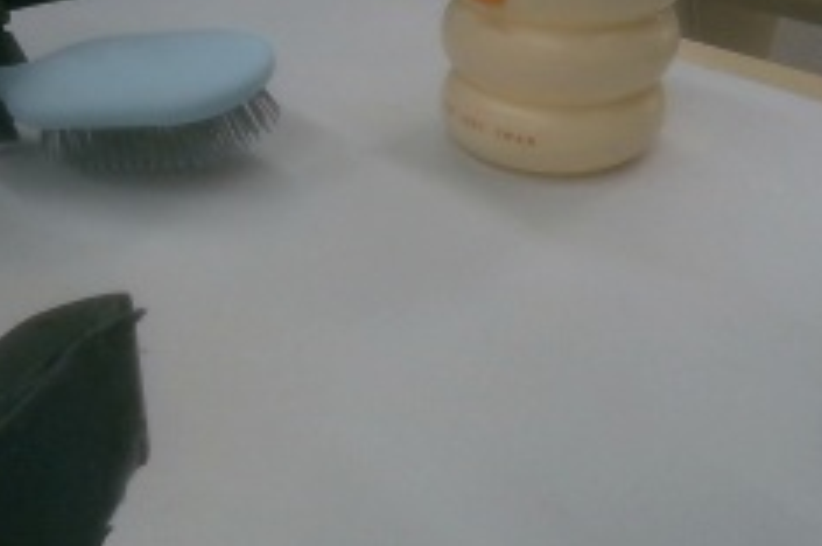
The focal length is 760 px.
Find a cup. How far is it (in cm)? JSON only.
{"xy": [568, 26], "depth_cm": 29.0}
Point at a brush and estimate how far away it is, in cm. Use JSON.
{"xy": [113, 78], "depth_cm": 31.9}
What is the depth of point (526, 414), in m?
0.218
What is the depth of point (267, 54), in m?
0.335
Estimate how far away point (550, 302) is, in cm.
25.9
